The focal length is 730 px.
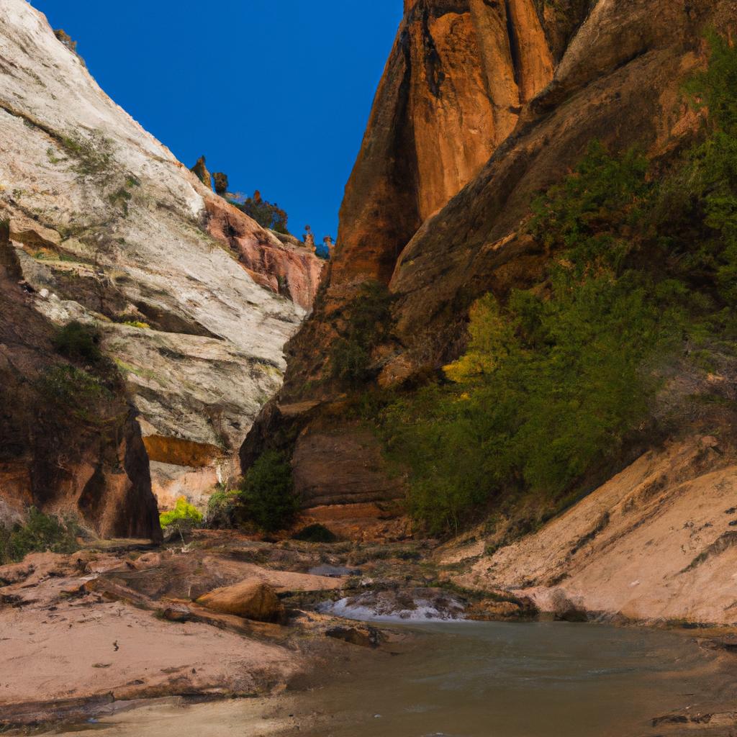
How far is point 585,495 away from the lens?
48.3 ft

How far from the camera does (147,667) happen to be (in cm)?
637

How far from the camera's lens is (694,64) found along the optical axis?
21.7m

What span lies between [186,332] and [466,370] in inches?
1827

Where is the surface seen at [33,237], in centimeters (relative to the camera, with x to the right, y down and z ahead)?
(-2942, -1153, 6375)

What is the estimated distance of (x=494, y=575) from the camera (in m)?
14.1

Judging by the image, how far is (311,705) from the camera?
18.2 feet

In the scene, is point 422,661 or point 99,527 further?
point 99,527

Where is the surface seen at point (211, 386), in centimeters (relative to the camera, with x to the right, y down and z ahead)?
(-1276, 149, 5891)

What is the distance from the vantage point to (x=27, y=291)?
29.0 m

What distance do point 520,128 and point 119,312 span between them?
1656 inches

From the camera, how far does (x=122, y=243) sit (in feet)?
226

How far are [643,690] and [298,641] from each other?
13.2 ft

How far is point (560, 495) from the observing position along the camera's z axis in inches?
638

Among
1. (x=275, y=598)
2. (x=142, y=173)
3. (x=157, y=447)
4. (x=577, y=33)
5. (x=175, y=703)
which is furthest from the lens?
(x=142, y=173)

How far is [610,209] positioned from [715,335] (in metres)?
8.80

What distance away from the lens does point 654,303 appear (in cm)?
1658

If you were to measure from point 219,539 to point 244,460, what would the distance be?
11979 mm

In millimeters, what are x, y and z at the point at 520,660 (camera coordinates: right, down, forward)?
(1502, 2893, 7195)

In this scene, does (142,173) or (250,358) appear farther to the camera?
(142,173)

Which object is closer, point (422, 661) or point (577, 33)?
point (422, 661)

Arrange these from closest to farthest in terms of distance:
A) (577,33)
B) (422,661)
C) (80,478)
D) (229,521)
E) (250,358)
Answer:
1. (422,661)
2. (80,478)
3. (577,33)
4. (229,521)
5. (250,358)

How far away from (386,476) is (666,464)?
1734cm
